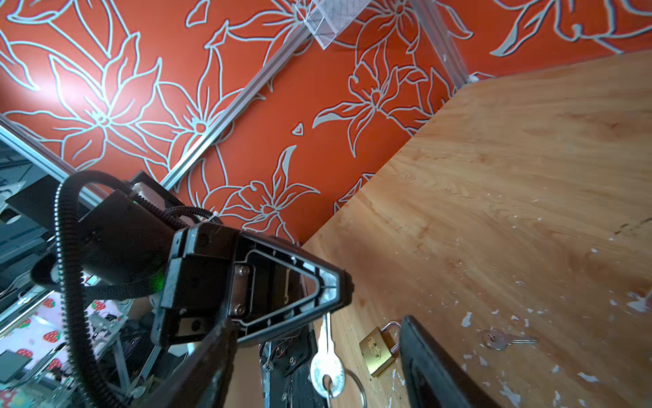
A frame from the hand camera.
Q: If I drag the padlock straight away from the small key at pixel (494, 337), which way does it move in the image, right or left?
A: left
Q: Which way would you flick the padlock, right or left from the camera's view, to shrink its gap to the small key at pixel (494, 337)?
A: right
